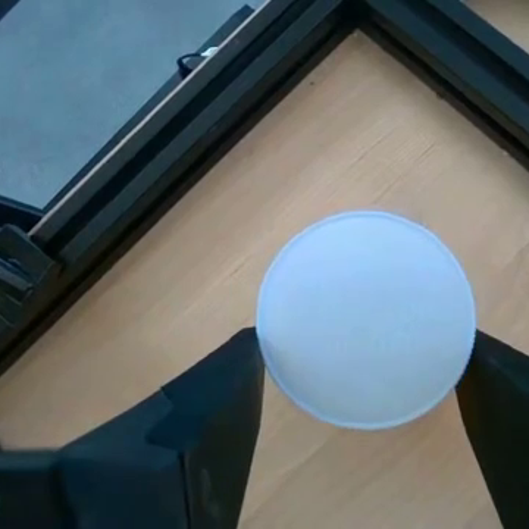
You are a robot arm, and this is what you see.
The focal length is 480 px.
Tell me how wide the white cap is. -> 4.3 centimeters
From this vantage point, how far off is the white cap? -> 9.4 centimeters
